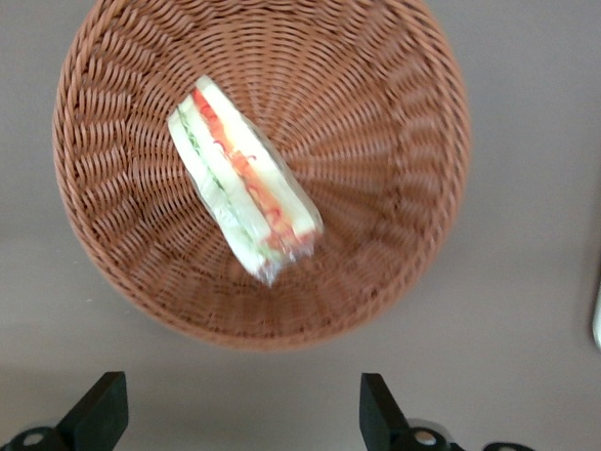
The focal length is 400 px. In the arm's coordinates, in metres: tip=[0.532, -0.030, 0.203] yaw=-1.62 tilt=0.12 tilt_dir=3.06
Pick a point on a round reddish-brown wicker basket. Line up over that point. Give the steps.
Round reddish-brown wicker basket: pixel (376, 154)
Going straight down, the gripper lands at: (261, 248)
Offset right in the image: about 0.094 m
Offset up in the image: about 0.082 m
Image right, in the arm's axes = (cos(yaw), sin(yaw)) = (cos(-1.62), sin(-1.62)) = (-0.049, -0.999)
Image up, in the arm's axes = (-sin(yaw), cos(yaw)) = (0.999, -0.049)
Move = offset right * image right + offset up * image up = 0.094 * (-0.049, -0.999) + 0.082 * (0.999, -0.049) = (0.077, -0.098) m
Goal = tip + move = (0.532, -0.030) + (0.077, -0.098) = (0.609, -0.128) m
Length of the move = sqrt(0.077^2 + (-0.098)^2) = 0.125 m
Already lined up (within 0.02 m)? 0.125 >= 0.02, so no
